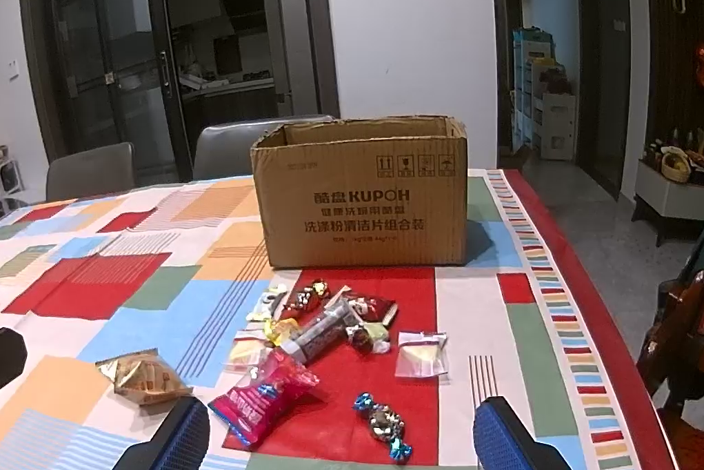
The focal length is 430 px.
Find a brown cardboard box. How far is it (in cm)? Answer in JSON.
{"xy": [348, 192], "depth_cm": 45.4}
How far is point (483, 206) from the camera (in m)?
0.641
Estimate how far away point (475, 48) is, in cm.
132.2
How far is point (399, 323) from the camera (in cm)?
40.7
